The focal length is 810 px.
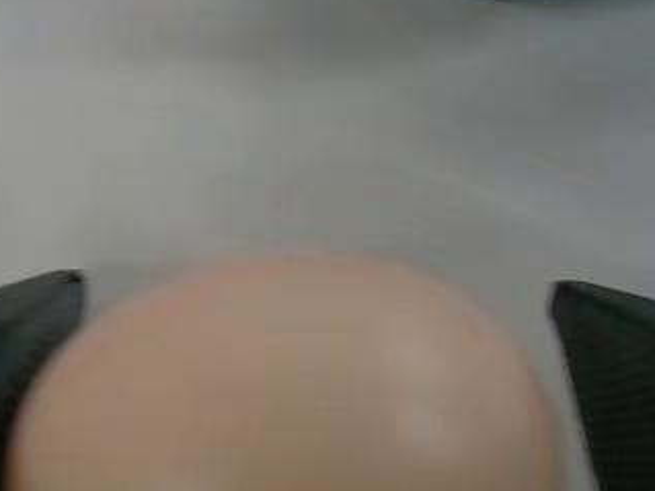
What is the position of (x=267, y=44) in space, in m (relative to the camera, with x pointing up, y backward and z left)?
(0.033, -0.133, 0.010)

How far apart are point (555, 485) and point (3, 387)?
5.1 cm

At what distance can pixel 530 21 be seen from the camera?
0.137 m

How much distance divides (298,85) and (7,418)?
0.249 feet

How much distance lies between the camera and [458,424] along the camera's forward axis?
6.9cm

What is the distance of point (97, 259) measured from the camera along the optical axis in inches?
4.24

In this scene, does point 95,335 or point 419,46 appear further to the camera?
point 419,46

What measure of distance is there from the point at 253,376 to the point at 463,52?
8.3 centimetres

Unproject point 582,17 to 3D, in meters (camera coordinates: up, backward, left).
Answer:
(0.038, -0.138, -0.042)

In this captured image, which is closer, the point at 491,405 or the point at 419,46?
the point at 491,405

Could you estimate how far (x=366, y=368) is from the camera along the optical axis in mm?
70

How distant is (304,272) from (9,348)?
0.028 metres

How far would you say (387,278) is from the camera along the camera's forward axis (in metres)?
0.079

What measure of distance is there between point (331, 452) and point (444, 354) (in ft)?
0.048

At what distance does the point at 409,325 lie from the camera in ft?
0.243

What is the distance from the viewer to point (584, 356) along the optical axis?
93 millimetres

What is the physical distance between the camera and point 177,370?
7.0 centimetres

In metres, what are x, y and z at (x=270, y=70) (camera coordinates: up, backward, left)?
(0.028, -0.131, 0.009)

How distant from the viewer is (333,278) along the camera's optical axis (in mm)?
78

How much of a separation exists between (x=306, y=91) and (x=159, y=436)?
75 millimetres
